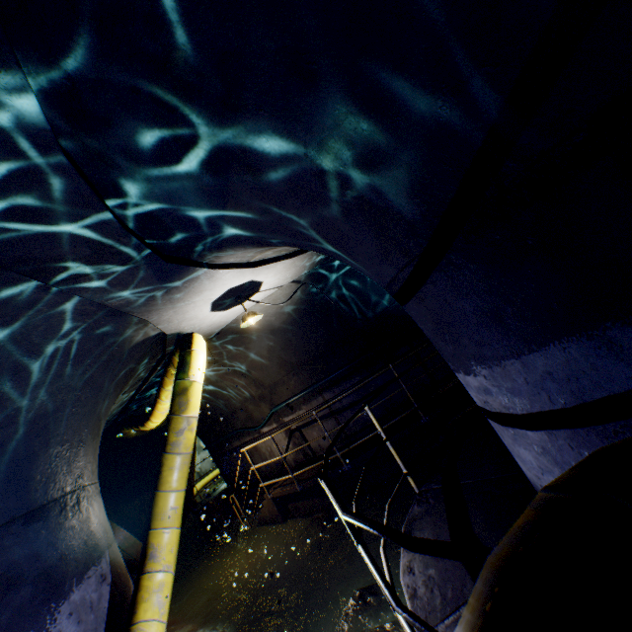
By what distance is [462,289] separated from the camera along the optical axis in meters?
2.07

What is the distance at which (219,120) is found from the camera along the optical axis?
1878mm

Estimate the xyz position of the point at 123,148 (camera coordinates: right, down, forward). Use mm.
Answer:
(-1223, -1066, 2012)

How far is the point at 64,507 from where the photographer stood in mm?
3732

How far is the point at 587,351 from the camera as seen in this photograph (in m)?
1.72

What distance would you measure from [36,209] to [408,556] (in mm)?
4108

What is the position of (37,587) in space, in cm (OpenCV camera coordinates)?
(-270, 262, 306)

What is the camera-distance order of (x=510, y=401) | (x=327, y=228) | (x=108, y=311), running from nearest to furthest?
(x=510, y=401) → (x=327, y=228) → (x=108, y=311)

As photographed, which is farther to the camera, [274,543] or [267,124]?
[274,543]

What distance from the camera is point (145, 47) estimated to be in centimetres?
153

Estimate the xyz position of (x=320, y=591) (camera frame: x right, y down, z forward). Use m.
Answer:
(0.07, 4.28, 4.92)

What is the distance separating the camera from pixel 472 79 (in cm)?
148

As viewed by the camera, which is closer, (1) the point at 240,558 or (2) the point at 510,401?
(2) the point at 510,401

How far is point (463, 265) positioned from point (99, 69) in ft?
7.35

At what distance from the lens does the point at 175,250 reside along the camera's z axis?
3.45m

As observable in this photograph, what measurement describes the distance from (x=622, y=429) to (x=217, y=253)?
3.88 m

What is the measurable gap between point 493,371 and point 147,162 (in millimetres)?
2778

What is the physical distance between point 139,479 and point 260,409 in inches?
355

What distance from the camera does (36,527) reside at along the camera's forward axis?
10.8 feet

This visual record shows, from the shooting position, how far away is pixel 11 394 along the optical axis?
3.13 metres

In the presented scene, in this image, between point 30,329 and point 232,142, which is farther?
point 30,329

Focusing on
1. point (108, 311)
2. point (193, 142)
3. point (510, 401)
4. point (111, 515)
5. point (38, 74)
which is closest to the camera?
point (38, 74)

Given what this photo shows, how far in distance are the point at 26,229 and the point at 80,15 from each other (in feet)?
4.62
